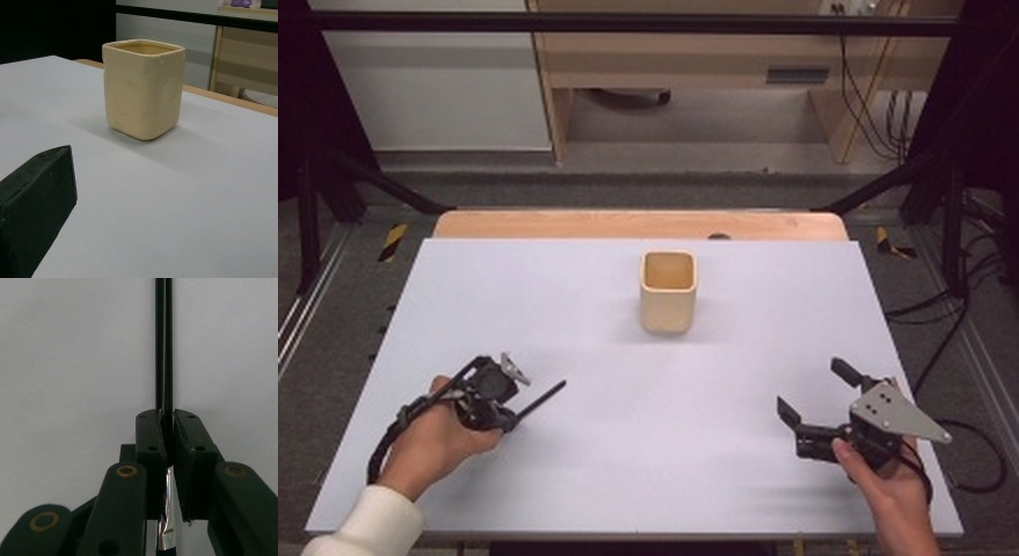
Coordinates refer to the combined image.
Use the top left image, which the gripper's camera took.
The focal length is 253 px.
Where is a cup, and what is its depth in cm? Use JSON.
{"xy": [143, 87], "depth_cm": 27.7}
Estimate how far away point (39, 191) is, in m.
0.07
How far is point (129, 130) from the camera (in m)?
0.32
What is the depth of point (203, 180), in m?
0.26
